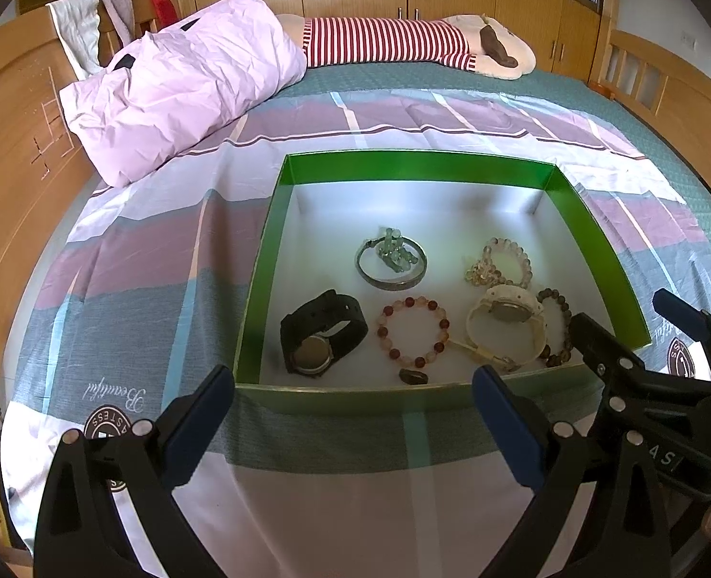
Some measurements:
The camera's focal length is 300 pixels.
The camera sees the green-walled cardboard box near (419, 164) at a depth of 248mm.
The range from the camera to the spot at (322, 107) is 468mm.
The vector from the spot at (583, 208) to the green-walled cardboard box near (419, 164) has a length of 162mm.
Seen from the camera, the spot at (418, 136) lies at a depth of 396mm.
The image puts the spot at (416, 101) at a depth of 474mm.
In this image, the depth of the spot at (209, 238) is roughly 266mm.
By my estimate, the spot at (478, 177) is 257mm from the camera.
